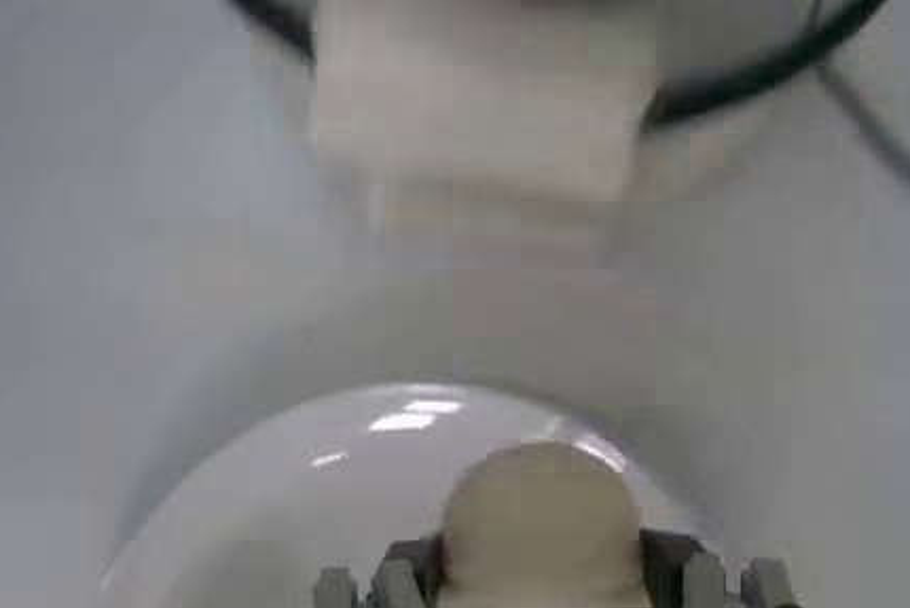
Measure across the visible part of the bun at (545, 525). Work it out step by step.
Physical size ≈ 6.6 cm
Edges: (441, 528), (638, 524)
Size in the image = √((638 − 441)² + (528 − 524)²) = 197 px
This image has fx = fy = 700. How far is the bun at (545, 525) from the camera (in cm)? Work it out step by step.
Depth = focal length × physical size / size in the image = 700 × 6.6 / 197 = 23.5 cm
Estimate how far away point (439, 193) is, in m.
0.190
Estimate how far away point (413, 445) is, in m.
0.336
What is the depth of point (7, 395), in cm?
34.5
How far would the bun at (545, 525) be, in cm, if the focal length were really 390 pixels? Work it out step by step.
Depth = focal length × physical size / size in the image = 390 × 6.6 / 197 = 13.1 cm
